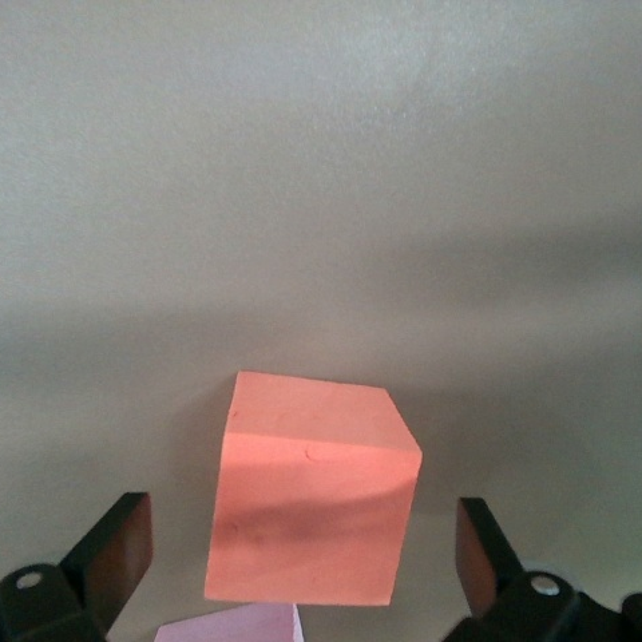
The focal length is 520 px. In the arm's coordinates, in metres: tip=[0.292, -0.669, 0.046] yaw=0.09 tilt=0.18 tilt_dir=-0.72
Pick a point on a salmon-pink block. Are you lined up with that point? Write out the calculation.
Salmon-pink block: at (323, 455)
Going straight down, the gripper lands at: (304, 522)
Gap right in the image: about 0.007 m
Gap up in the image: about 0.023 m
Image right, in the arm's axes = (cos(yaw), sin(yaw)) = (cos(0.09), sin(0.09)) = (0.996, 0.090)
Image up, in the arm's axes = (-sin(yaw), cos(yaw)) = (-0.090, 0.996)
Move = gap right * image right + gap up * image up = 0.007 * (0.996, 0.090) + 0.023 * (-0.090, 0.996) = (0.005, 0.024) m
Target = tip + move = (0.292, -0.669) + (0.005, 0.024) = (0.297, -0.645) m
Distance to move = sqrt(0.005^2 + 0.024^2) = 0.025 m
Lined up (within 0.02 m)? 0.025 >= 0.02, so no
